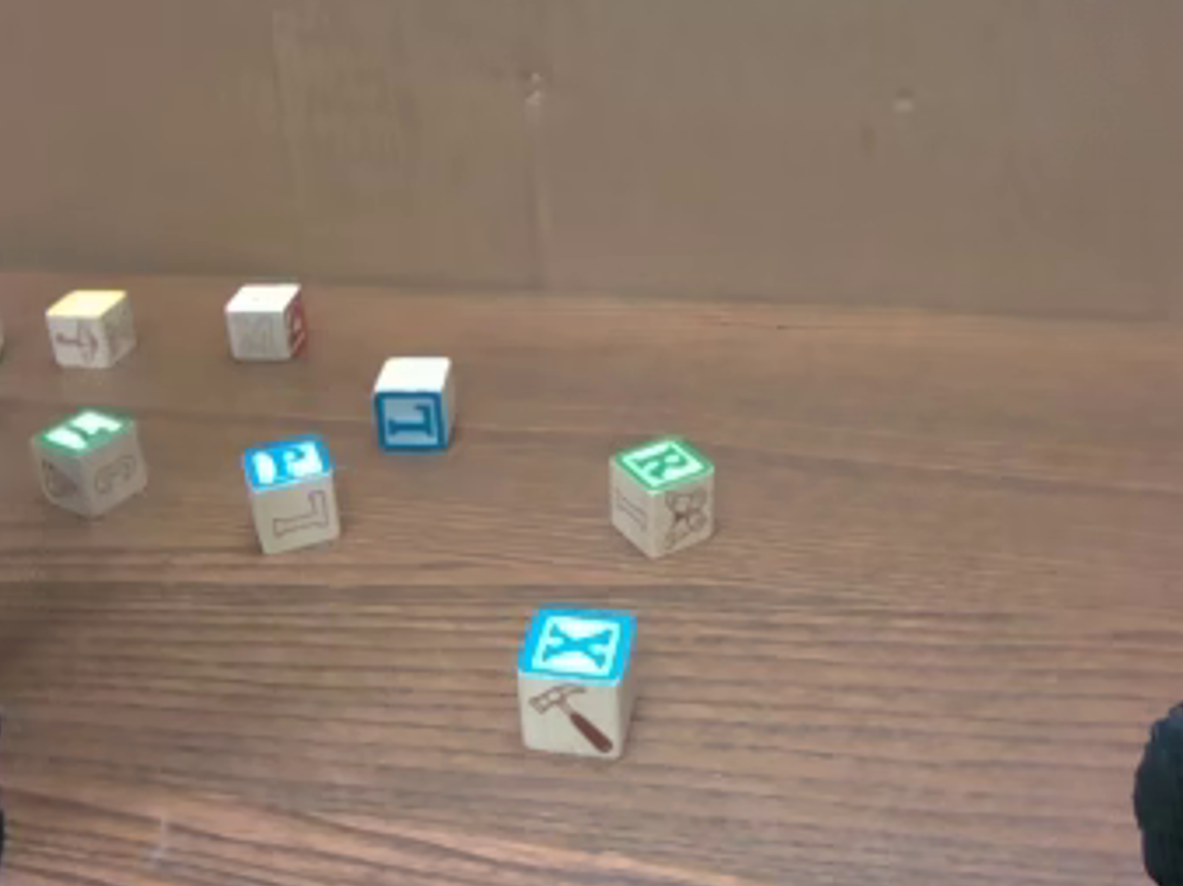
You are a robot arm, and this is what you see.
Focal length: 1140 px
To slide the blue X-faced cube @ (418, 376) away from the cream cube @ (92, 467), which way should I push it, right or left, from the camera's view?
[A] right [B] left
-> A
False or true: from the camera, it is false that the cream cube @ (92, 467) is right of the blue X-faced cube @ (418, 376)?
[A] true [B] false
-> A
